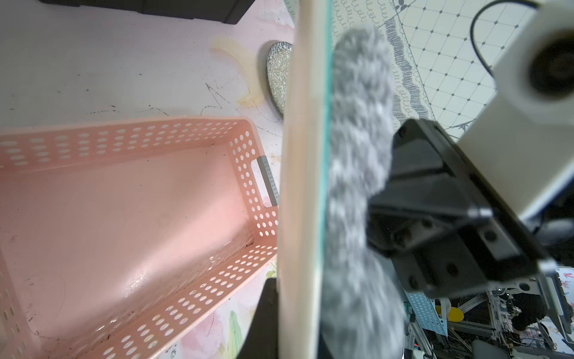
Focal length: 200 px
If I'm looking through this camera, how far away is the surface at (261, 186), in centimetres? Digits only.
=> 36.7
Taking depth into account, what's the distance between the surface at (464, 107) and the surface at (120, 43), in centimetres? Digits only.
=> 81.0
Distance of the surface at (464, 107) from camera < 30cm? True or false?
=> False.
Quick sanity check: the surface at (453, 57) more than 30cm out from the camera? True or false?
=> True.
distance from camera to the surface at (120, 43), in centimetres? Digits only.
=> 29.0
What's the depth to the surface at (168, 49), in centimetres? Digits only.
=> 33.7
